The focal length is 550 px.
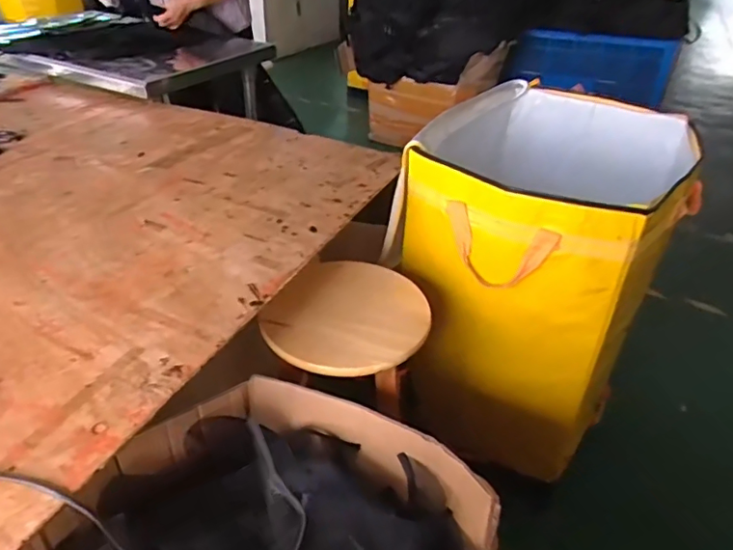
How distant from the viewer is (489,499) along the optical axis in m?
0.65

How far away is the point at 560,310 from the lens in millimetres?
996

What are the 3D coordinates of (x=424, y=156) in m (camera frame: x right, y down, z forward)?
(0.112, -0.226, 1.047)

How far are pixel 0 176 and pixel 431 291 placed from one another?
83.1cm

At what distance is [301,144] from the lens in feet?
3.85

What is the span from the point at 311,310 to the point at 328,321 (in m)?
0.04

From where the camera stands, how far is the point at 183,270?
763 millimetres

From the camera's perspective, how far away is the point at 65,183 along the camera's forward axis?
0.95 metres

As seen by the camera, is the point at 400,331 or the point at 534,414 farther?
the point at 534,414

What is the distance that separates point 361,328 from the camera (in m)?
0.88

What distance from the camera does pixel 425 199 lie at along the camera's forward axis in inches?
42.00

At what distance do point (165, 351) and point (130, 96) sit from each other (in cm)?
100.0

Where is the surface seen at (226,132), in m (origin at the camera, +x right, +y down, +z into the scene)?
(-0.303, -0.308, 1.184)

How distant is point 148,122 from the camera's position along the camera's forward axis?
3.988 ft

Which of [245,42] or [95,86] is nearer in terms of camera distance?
[95,86]

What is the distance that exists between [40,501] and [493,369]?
0.87m

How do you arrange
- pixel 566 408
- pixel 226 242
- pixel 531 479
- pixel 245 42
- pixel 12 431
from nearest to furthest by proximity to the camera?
1. pixel 12 431
2. pixel 226 242
3. pixel 566 408
4. pixel 531 479
5. pixel 245 42

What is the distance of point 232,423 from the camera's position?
0.79 m

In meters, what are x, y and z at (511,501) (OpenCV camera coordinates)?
(0.355, 0.552, 1.338)

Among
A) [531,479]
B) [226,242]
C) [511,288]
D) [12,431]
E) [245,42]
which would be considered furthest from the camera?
[245,42]

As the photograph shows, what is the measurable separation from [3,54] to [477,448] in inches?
65.81

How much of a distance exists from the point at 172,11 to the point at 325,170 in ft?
3.31

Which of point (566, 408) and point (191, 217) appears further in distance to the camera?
point (566, 408)
